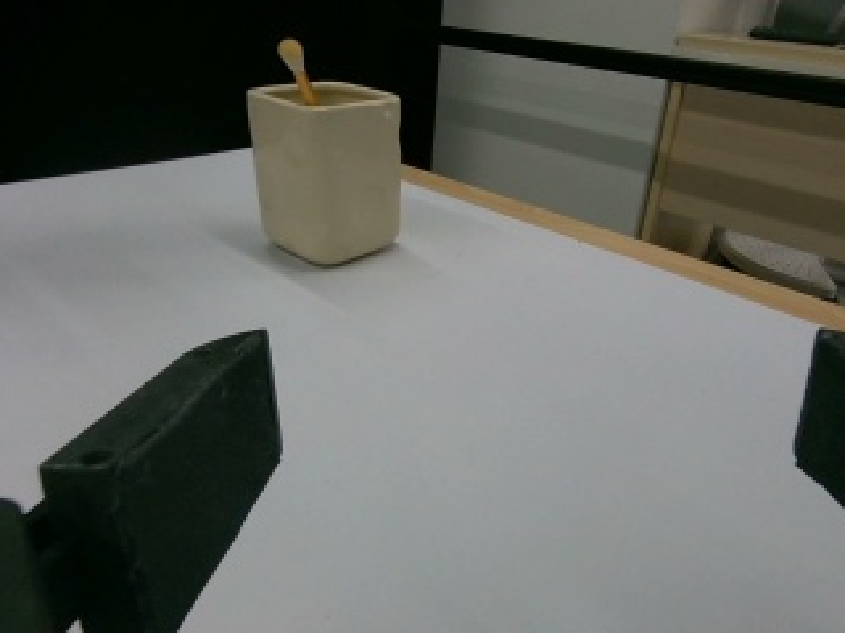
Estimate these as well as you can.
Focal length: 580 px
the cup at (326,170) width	9.7cm
